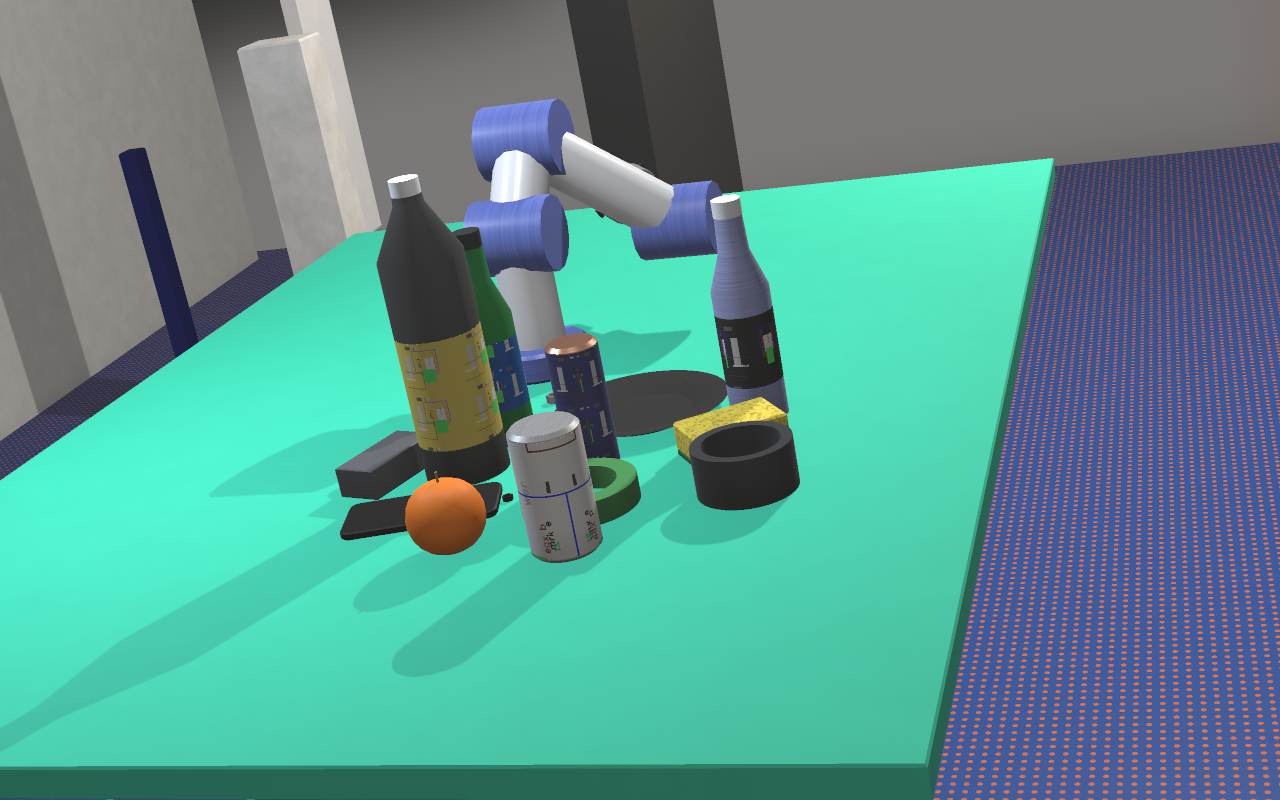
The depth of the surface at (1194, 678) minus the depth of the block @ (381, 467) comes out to 104 centimetres.
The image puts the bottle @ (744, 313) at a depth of 174 centimetres.
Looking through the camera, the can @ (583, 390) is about 169 centimetres away.
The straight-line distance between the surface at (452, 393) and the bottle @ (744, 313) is 30 centimetres.
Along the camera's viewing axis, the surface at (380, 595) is 155 centimetres out.
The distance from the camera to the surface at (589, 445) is 171 centimetres.
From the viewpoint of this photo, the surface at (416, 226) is 169 centimetres away.
